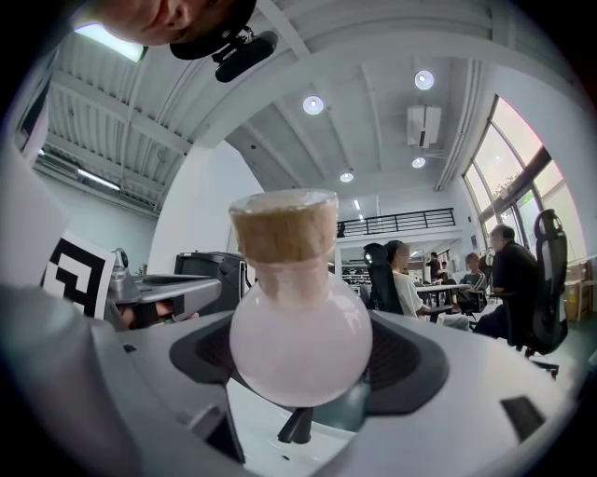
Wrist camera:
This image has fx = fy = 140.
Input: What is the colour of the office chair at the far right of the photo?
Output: Black
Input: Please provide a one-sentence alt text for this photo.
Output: A fisheye view shows a rounded, corked container close to the camera, with people seated in a bright, high-ceilinged workspace behind it.
Input: How do the surface at (x=354, y=145) and the bottle at (x=300, y=341) compare, which is closer to the camera?
Output: the bottle at (x=300, y=341)
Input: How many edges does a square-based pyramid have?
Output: Eight edges
Input: Guess how far the surface at (x=227, y=287) is from the lens.
Output: approx. 3.5 ft
Input: Tell me the distance between the camera and the surface at (x=298, y=128).
Output: approx. 13.8 ft
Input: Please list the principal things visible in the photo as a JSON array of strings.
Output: ["round bottle with a cork stopper", "black-and-white square marker", "office chairs", "seated people", "table", "ceiling lights", "large windows", "upper-level railing"]
Input: What's the camera's distance to the surface at (x=349, y=186)?
Output: approx. 19.9 ft
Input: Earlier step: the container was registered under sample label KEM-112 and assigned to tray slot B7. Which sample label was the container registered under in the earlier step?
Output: The container was registered under sample label KEM-112.
